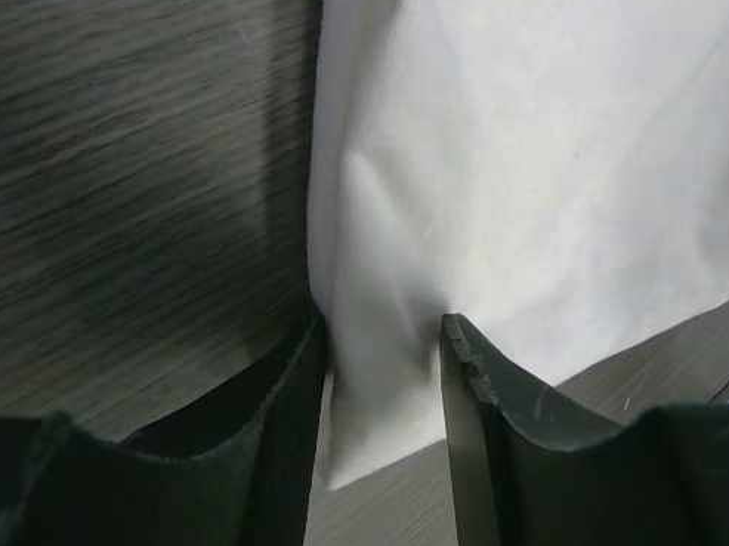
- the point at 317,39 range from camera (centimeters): 11.7
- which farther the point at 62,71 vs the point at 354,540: point at 354,540
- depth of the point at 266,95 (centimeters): 11.6
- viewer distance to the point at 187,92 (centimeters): 10.7
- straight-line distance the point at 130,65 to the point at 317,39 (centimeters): 3.7
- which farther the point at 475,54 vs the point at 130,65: point at 475,54
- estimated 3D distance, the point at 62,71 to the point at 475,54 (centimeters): 8.3
